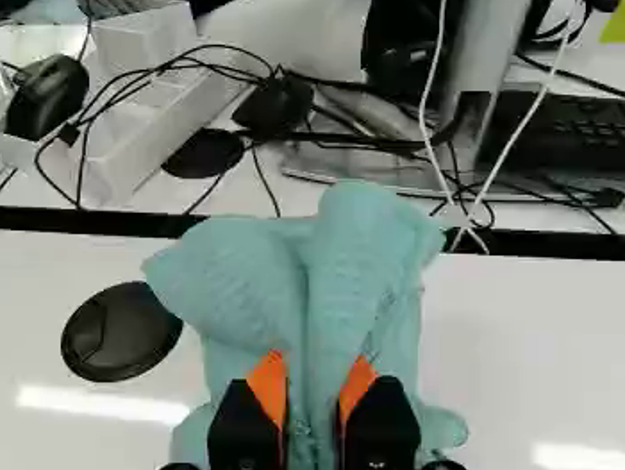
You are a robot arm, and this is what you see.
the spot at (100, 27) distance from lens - 46.4 cm
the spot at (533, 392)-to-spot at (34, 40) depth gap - 51.6 cm
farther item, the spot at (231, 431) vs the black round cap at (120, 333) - the black round cap at (120, 333)
